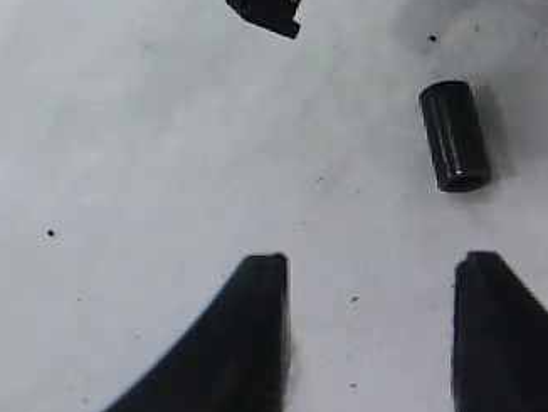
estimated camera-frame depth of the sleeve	0.266 m.
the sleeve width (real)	0.018 m.
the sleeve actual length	0.038 m.
